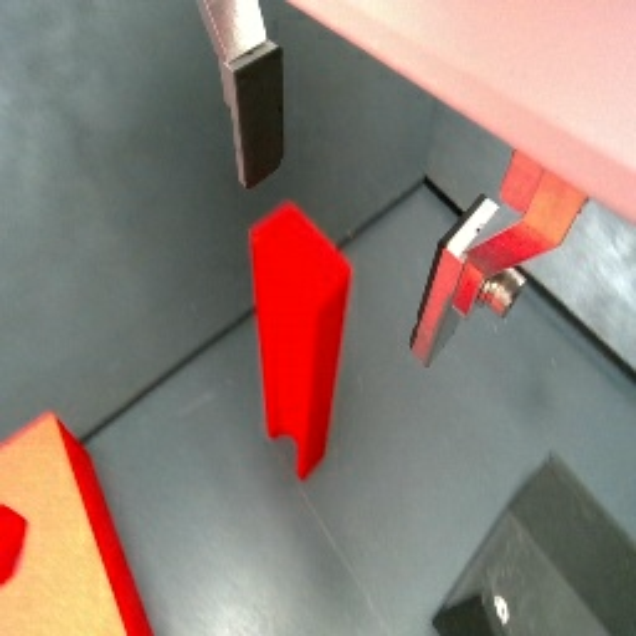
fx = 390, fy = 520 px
Measured from the camera, the closer of the spot at x=398, y=264 and the spot at x=445, y=468 is the spot at x=445, y=468.
The distance between the lens and the spot at x=617, y=582 is 22.7 centimeters.
The direct distance between the spot at x=137, y=535 and the spot at x=38, y=110 works out to 21.0 centimeters.
The spot at x=346, y=155 is more remote from the camera than the spot at x=28, y=304 by 10.8 centimeters.
Measured point to point, the spot at x=445, y=468 and the spot at x=346, y=155 are 21.6 centimeters apart.
The distance between the lens and the spot at x=38, y=110 is 23.9 centimeters.
